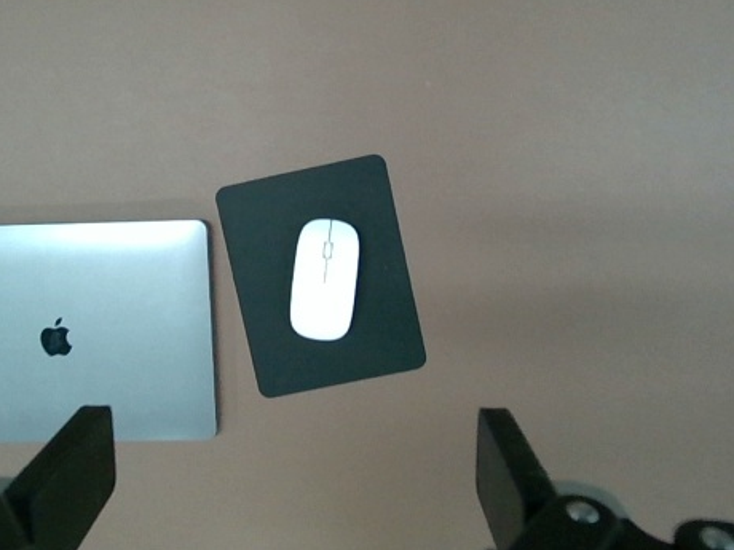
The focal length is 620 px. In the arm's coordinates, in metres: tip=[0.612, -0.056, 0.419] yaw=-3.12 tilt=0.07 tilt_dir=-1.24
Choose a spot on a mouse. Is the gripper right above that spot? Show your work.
Mouse: at (323, 290)
Going straight down, the gripper lands at: (333, 265)
Gap right in the image: about -0.011 m
Gap up in the image: about -0.024 m
Image right, in the arm's axes = (cos(yaw), sin(yaw)) = (cos(-3.12), sin(-3.12)) = (-1.000, -0.022)
Image up, in the arm's axes = (-sin(yaw), cos(yaw)) = (0.022, -1.000)
Move = gap right * image right + gap up * image up = -0.011 * (-1.000, -0.022) + (-0.024) * (0.022, -1.000) = (0.010, 0.024) m
Target = tip + move = (0.612, -0.056) + (0.010, 0.024) = (0.622, -0.032) m
Distance to move = sqrt(0.010^2 + 0.024^2) = 0.026 m
Lined up (within 0.02 m)? 0.026 >= 0.02, so no
